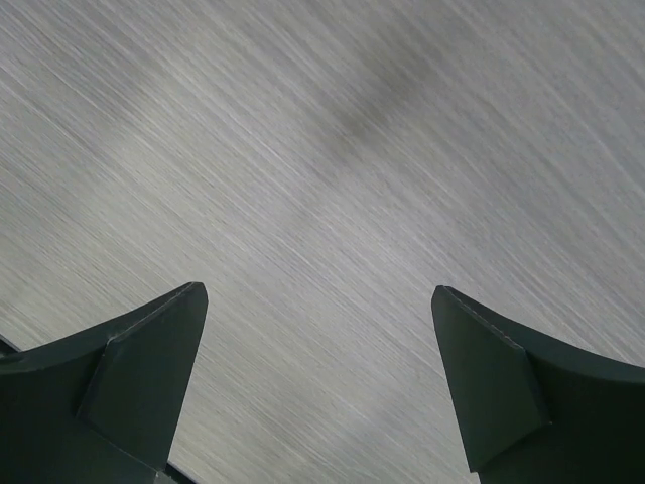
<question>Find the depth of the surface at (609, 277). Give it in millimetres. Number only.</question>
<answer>311</answer>
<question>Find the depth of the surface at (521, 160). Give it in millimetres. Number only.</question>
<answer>290</answer>
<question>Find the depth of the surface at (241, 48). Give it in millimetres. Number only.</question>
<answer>287</answer>
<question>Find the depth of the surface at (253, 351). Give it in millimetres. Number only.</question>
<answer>371</answer>
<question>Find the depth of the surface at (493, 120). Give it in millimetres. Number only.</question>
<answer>283</answer>
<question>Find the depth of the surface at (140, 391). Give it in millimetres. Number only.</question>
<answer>97</answer>
